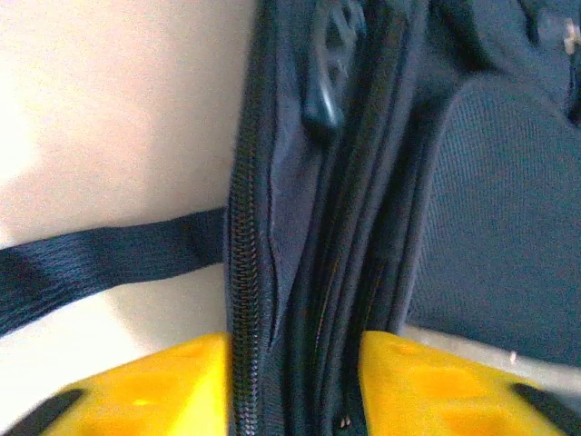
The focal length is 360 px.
To center the navy strap near (47,272) on the gripper's axis, what sideways and vertical motion is required? [inches]
=> Left: 3.2 inches, up: 0.3 inches
Is the bag near (406,191) to the gripper's left or to its right?
=> Right
how far do the fingers have to go forward to get to the navy strap near (47,272)
[inches]
=> 1.0 inches
In this picture, how far from the camera is the bag near (406,191)? [inches]
=> 4.9 inches
